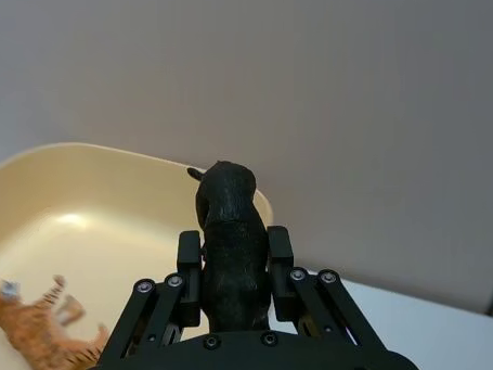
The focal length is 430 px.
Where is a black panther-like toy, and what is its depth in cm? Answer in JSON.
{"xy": [231, 241], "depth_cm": 15.8}
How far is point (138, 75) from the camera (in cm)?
34.1
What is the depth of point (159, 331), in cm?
12.9
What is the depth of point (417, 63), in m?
0.258
